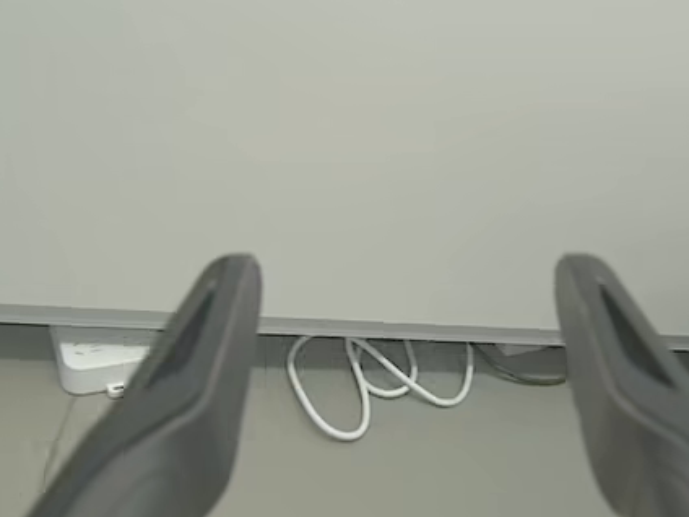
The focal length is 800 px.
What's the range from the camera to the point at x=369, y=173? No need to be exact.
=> approx. 0.70 m
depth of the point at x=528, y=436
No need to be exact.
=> approx. 0.80 m
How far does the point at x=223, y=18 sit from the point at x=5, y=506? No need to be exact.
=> approx. 0.42 m
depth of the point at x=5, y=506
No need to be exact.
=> approx. 0.67 m
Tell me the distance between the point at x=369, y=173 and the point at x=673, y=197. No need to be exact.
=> approx. 0.30 m
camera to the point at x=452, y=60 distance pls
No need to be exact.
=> approx. 0.64 m
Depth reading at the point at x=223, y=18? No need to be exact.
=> approx. 0.61 m
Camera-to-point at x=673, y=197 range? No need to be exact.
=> approx. 0.74 m
